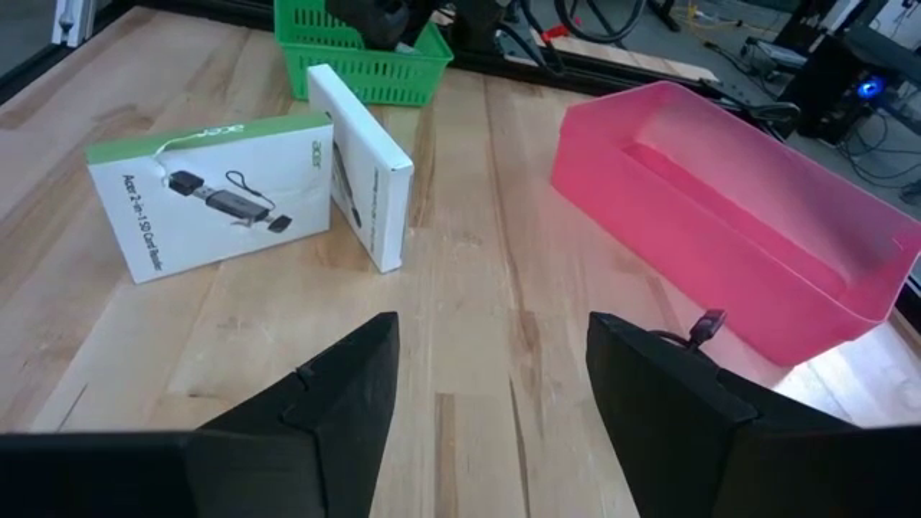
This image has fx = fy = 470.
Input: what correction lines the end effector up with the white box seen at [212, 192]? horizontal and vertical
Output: left: 14.0 centimetres / up: 0.0 centimetres
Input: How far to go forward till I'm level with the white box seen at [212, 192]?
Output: 14.3 centimetres
